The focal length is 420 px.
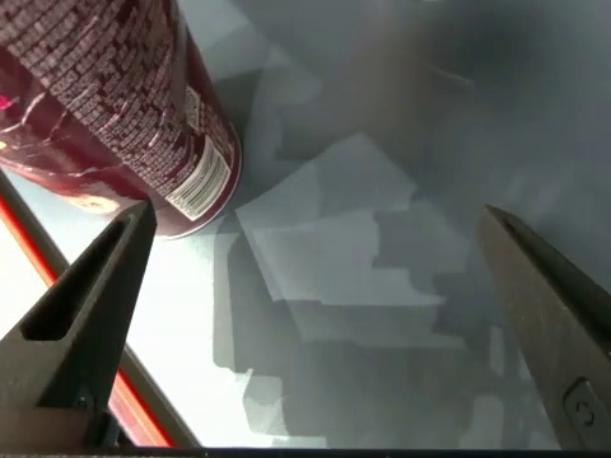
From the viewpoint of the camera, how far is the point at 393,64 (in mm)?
205

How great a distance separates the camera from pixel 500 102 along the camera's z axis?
0.201m

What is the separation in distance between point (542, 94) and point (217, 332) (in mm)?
185

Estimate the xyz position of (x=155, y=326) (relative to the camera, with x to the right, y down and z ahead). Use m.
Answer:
(-0.063, 0.041, 0.173)

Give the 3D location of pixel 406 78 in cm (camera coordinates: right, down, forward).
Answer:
(4.9, -7.3, 20.3)

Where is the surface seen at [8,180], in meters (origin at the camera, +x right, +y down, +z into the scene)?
(-0.137, -0.023, 0.185)

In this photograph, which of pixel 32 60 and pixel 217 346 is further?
pixel 217 346

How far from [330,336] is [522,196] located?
0.106m

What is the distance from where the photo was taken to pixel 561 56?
0.204m

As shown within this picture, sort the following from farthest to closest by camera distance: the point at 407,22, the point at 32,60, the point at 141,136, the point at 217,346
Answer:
the point at 407,22, the point at 217,346, the point at 141,136, the point at 32,60

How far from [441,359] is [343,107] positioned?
120 mm

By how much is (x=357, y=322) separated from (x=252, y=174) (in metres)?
0.079

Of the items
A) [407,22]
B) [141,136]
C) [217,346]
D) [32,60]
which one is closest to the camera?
[32,60]

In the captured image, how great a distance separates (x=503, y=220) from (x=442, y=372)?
0.085 metres

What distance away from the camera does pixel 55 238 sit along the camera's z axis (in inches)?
7.02

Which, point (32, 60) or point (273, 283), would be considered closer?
point (32, 60)

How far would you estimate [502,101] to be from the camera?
20.1cm

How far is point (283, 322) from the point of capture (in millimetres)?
174

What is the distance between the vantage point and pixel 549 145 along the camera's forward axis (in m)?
0.195

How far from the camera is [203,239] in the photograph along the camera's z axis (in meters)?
0.181

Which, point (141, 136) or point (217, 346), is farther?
point (217, 346)

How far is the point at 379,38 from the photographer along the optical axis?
0.208 meters

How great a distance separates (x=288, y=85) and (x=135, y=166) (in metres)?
0.109
